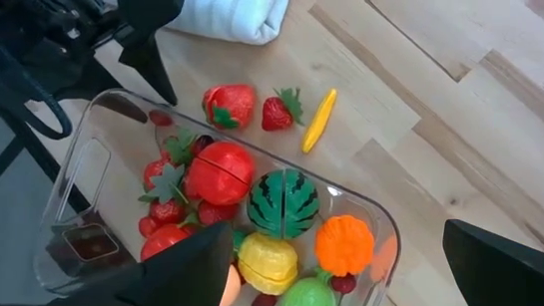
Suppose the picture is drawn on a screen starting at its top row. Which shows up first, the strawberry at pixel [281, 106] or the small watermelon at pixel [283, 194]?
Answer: The strawberry.
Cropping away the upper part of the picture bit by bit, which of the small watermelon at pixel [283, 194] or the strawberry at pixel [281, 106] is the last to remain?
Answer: The small watermelon.
